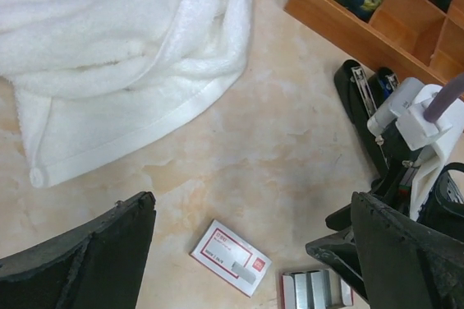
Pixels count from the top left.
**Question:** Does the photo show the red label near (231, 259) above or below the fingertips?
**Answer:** below

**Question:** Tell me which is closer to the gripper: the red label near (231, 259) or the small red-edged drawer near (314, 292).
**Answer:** red label

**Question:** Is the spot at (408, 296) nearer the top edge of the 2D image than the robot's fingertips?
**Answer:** no

